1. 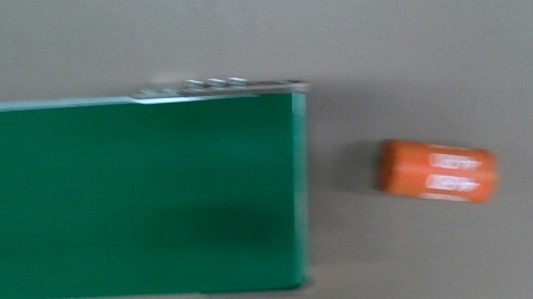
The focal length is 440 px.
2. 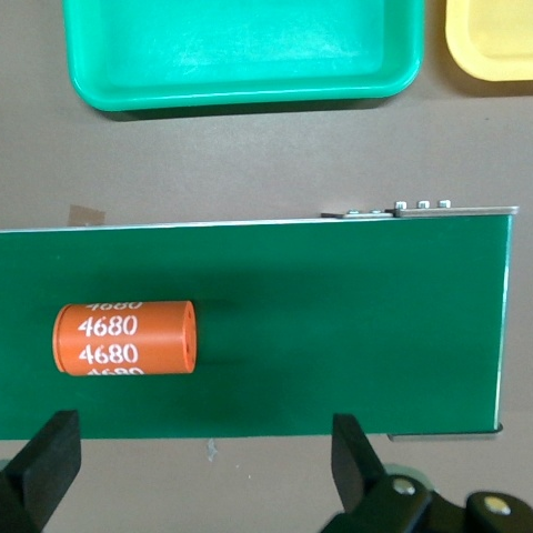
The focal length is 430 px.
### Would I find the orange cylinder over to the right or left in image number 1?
right

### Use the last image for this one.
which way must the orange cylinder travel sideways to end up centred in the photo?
right

